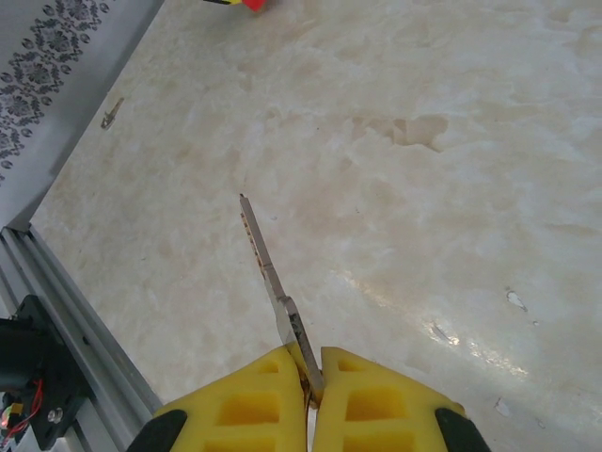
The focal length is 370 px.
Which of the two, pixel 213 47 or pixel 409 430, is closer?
pixel 409 430

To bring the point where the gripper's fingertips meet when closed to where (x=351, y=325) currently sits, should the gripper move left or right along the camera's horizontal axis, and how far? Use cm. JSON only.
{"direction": "right", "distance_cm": 3.1}

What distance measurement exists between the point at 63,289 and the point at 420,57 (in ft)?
1.524

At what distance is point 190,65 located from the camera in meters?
0.465

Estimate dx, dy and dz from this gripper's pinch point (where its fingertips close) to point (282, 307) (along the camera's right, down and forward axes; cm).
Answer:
(-0.5, -1.9, -1.3)

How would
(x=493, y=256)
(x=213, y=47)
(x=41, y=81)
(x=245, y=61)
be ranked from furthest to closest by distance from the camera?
(x=41, y=81)
(x=213, y=47)
(x=245, y=61)
(x=493, y=256)

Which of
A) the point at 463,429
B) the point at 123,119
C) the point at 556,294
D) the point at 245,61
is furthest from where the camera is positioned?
the point at 123,119

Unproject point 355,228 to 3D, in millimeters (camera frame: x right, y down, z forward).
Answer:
(38, -1, 260)

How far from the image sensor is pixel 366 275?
0.244 m

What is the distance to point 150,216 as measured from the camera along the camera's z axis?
0.396 metres

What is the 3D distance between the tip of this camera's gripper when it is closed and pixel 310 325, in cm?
16.2

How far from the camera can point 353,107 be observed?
30.0 centimetres

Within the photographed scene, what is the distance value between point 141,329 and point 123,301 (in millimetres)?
46

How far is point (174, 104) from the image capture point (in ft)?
1.481

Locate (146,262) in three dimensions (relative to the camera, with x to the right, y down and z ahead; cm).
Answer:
(-15.6, 3.3, 37.2)

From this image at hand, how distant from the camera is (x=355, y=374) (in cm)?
7.6

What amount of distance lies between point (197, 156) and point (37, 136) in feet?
1.274

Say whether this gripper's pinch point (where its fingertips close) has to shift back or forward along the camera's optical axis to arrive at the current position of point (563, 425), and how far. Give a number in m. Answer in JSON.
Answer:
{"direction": "forward", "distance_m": 0.074}

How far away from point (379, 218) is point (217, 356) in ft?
0.528

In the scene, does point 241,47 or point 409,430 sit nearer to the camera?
point 409,430

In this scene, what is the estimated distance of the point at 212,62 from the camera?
439 millimetres

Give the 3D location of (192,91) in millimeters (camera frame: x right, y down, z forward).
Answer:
(-130, -165, 439)

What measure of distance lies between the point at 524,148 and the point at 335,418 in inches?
8.56

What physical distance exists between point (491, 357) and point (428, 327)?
3.5 cm

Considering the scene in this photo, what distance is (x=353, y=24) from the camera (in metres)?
0.333

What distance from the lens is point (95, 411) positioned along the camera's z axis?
1.100ft

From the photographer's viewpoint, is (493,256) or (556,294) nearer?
(556,294)
